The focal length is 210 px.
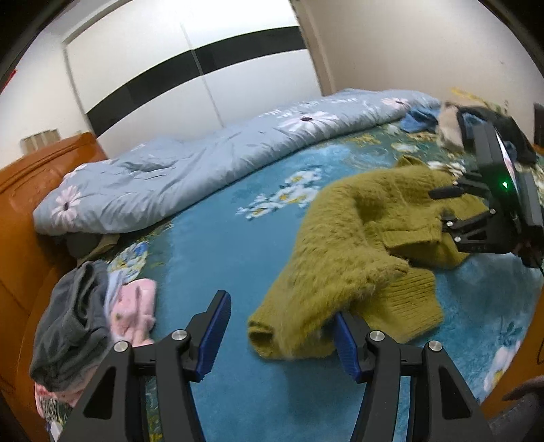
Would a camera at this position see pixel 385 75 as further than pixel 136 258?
Yes

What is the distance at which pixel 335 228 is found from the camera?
0.148m

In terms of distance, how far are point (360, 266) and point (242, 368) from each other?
18.6 cm

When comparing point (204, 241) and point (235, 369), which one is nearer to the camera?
point (235, 369)

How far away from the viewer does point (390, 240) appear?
19.3cm

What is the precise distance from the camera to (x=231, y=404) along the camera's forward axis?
171mm

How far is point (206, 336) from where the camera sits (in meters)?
0.075

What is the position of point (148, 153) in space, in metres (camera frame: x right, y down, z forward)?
(-0.663, -0.438, 0.873)

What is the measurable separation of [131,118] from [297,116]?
148.0 cm

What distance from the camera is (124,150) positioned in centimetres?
133.4

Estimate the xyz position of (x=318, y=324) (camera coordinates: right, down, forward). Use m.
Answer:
(0.023, 0.047, 0.104)

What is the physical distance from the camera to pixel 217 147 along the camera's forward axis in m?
0.748

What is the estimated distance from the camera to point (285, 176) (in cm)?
53.4

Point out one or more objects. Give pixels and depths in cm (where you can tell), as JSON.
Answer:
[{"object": "wooden headboard", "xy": [24, 211]}, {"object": "blue floral bedspread", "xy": [211, 258], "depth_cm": 37.7}, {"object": "olive-green knit sweater", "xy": [360, 245]}, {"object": "light blue floral duvet", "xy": [211, 160], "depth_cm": 66.1}]

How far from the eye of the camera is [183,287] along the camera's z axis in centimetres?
34.0

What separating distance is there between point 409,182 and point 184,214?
1.829 feet

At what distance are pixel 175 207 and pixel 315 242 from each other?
1.778 ft

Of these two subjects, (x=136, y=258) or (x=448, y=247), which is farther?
(x=136, y=258)
